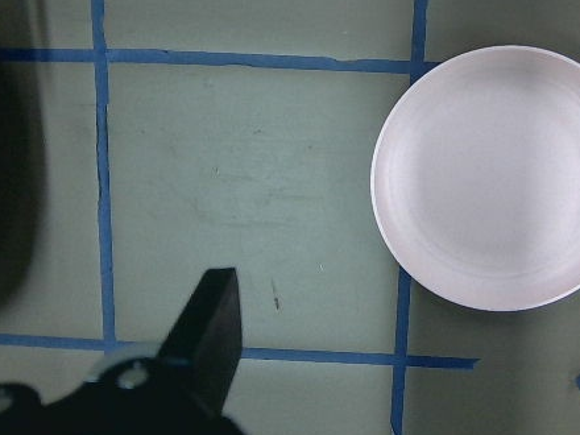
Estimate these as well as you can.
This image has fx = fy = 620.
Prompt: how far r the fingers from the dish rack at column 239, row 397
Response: No dish rack in view, so I can't say.

